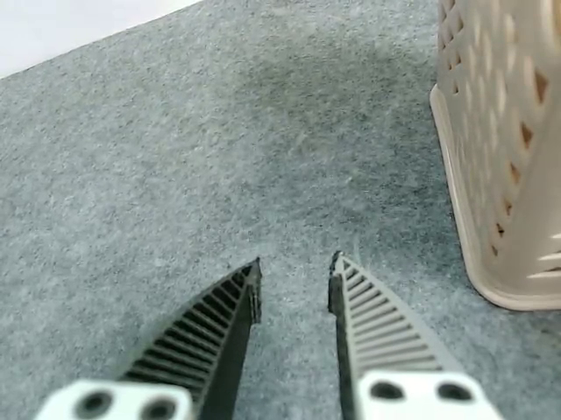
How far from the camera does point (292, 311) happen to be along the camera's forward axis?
0.190m

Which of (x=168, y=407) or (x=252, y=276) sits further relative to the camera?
(x=252, y=276)

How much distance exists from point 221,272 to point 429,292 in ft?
0.344

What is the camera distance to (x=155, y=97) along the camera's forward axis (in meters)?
0.323

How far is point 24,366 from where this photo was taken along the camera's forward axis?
218 mm

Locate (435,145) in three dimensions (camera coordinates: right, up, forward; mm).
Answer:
(85, 35, 217)

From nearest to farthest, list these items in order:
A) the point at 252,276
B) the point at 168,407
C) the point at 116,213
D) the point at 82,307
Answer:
the point at 168,407 < the point at 252,276 < the point at 82,307 < the point at 116,213

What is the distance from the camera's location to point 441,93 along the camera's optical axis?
8.65 inches

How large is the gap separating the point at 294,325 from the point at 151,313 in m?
0.080

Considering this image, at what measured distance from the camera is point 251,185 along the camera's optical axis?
24.1 cm

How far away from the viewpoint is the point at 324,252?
7.95 inches

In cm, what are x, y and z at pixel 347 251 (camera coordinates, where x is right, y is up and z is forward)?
(3.4, -2.1, 19.8)

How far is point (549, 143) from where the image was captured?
0.097m

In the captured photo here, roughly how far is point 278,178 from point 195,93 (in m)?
0.122

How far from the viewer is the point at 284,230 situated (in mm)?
216

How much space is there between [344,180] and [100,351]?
160 millimetres

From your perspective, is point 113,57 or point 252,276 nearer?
point 252,276

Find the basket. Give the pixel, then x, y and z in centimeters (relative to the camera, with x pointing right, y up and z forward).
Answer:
(504,175), at (7.1, 1.1, 12.6)
